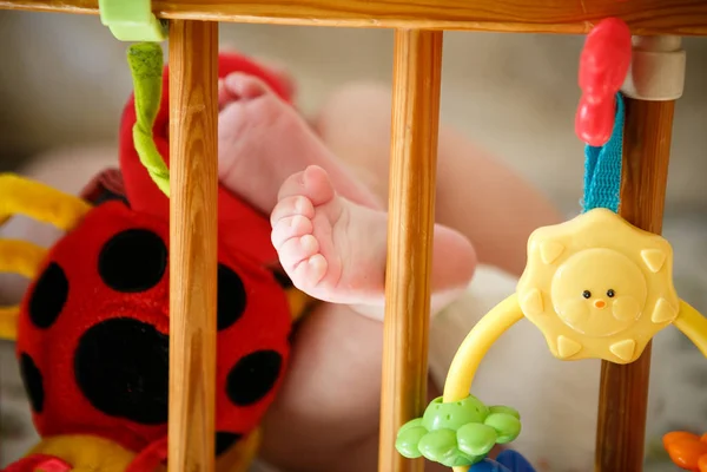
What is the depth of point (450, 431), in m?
0.70
